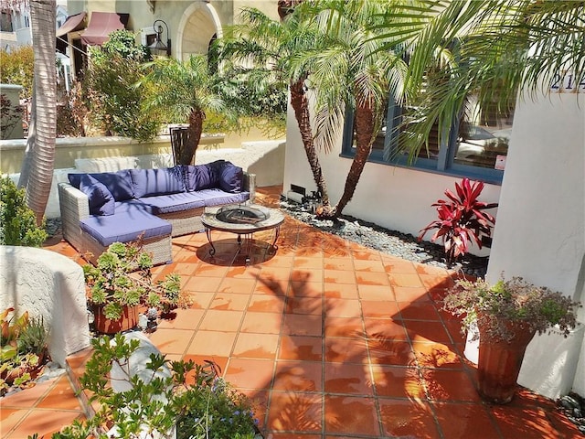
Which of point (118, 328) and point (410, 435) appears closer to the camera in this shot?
point (410, 435)

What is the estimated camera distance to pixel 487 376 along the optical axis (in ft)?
12.0

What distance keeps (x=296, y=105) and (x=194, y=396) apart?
6604mm

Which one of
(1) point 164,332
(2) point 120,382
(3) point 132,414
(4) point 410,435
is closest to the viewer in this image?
(3) point 132,414

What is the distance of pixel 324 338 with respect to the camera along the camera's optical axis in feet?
15.2

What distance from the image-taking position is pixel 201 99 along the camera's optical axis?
8414mm

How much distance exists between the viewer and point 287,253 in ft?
23.3

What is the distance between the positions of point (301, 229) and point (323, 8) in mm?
4032

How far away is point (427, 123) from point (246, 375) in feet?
9.17

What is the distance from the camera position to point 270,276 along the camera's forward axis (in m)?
6.18

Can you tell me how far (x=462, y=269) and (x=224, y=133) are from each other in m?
7.02

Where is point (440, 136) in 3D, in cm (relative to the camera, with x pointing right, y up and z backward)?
(121, 68, -340)

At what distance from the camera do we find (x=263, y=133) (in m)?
12.3

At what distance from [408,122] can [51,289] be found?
11.9 ft

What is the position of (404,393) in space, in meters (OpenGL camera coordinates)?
(1.02, -1.59, -3.78)

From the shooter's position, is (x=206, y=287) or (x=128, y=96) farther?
(x=128, y=96)

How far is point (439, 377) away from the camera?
13.2 ft

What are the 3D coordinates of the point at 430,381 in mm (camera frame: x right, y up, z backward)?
(1311, -1547, -3951)

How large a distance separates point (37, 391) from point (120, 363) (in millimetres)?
1722

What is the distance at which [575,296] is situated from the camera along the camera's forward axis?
356 cm

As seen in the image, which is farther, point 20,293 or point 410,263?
point 410,263

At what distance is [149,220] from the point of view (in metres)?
6.39

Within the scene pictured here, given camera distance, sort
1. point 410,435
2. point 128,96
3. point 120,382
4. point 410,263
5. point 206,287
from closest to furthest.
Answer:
point 120,382 < point 410,435 < point 206,287 < point 410,263 < point 128,96
